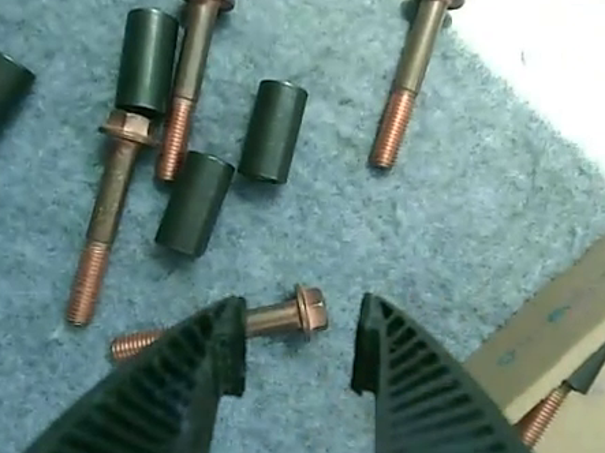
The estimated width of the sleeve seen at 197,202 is 2 centimetres.
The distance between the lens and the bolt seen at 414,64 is 22 centimetres.
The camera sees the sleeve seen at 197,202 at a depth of 21 centimetres.
